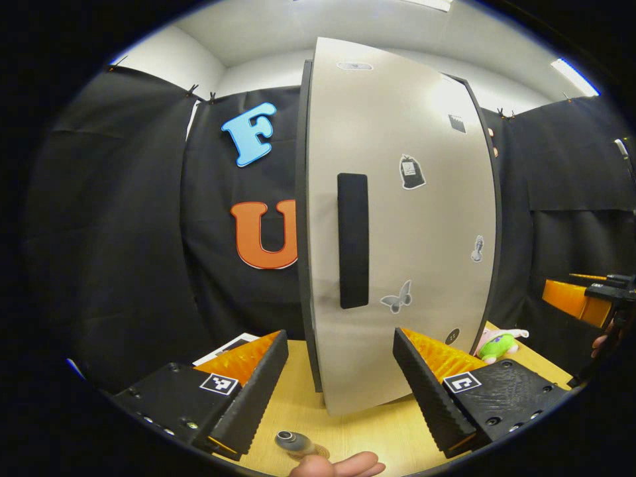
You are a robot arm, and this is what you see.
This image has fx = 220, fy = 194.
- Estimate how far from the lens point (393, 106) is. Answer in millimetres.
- 300 millimetres, roughly.
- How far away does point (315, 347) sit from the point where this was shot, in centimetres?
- Approximately 33.7 centimetres.
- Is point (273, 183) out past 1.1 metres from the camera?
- no
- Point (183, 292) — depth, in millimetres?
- 772 millimetres.
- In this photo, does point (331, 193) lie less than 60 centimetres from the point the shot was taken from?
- yes
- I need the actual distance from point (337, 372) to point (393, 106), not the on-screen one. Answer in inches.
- They're about 23.2 inches apart.
